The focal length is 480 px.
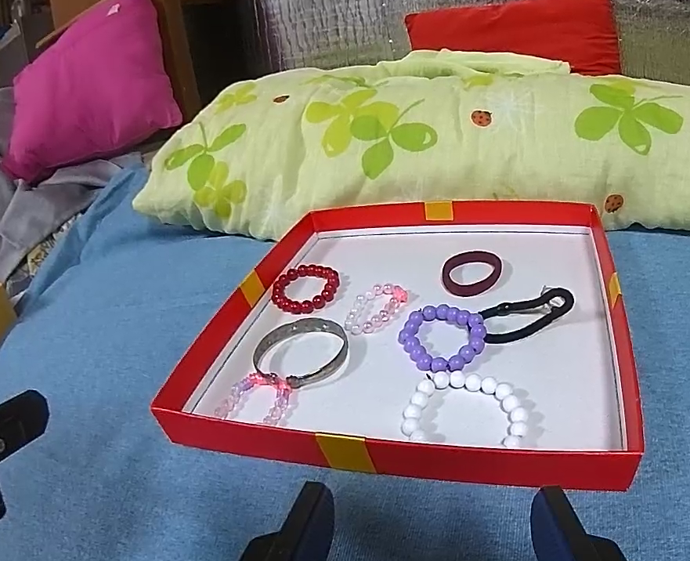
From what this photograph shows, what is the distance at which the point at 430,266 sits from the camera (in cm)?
37.7

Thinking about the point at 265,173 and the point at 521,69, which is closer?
the point at 265,173

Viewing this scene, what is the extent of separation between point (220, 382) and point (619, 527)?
25.5cm

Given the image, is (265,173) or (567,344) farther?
(265,173)

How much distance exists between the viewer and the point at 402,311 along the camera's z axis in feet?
1.094

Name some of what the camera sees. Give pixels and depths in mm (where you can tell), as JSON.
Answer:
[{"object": "red tray", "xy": [342, 451], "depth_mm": 220}, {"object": "pink bracelet", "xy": [258, 403]}, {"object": "silver bangle", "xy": [301, 345]}]

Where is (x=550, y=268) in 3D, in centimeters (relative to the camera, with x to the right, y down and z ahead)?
(15.4, -1.3, 34.3)

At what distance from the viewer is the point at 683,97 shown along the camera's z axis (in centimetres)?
36.5

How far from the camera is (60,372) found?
38.9 centimetres

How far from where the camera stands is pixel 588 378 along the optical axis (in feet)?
0.792

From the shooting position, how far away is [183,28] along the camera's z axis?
918 mm

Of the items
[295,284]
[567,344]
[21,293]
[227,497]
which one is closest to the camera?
[227,497]

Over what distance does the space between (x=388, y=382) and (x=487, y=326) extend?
7.7 cm

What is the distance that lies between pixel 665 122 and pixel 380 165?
27.1 cm

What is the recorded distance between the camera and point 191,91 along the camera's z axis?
3.195 feet

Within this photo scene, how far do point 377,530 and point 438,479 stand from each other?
0.128 feet

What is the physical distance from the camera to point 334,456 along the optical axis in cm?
22.5

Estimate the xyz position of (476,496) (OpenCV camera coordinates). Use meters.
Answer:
(0.059, 0.099, 0.200)
